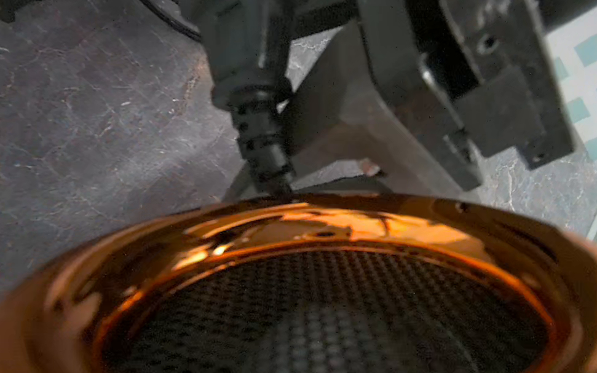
camera-to-spot at (565, 12) distance (mm)	102
depth at the spot at (56, 253) (mm)	203
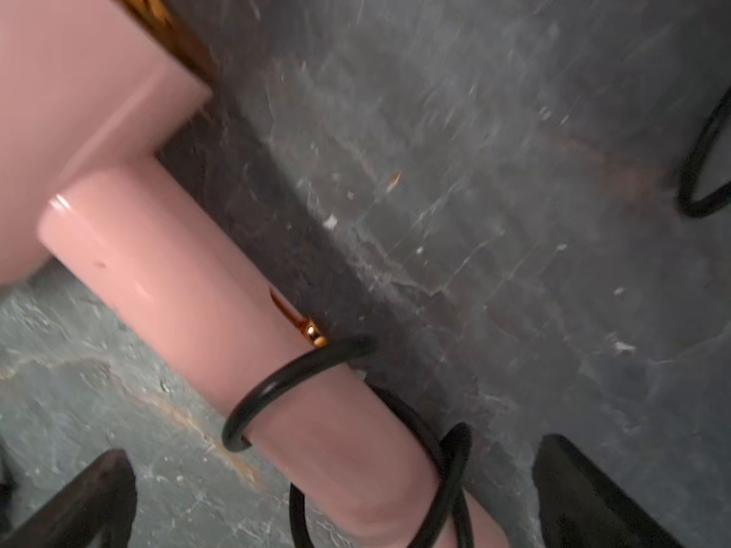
camera-to-spot at (510, 385) distance (mm)	165
depth at the spot at (404, 114) (mm)	141
